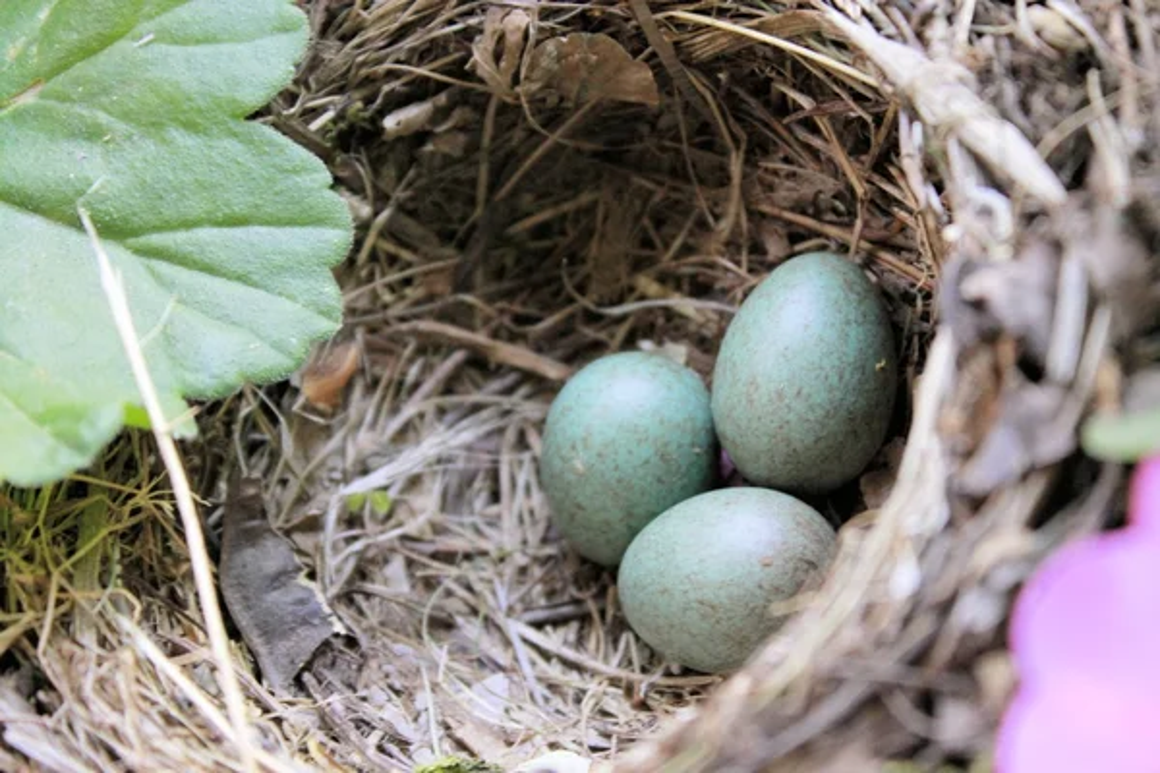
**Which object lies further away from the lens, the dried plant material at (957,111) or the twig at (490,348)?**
the twig

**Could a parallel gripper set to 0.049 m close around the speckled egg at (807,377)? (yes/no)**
yes

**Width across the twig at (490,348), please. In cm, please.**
0.3 cm

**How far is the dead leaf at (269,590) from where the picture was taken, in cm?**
20.8 cm

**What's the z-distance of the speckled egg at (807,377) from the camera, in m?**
0.198 m

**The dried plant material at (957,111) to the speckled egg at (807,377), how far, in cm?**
3.8 cm

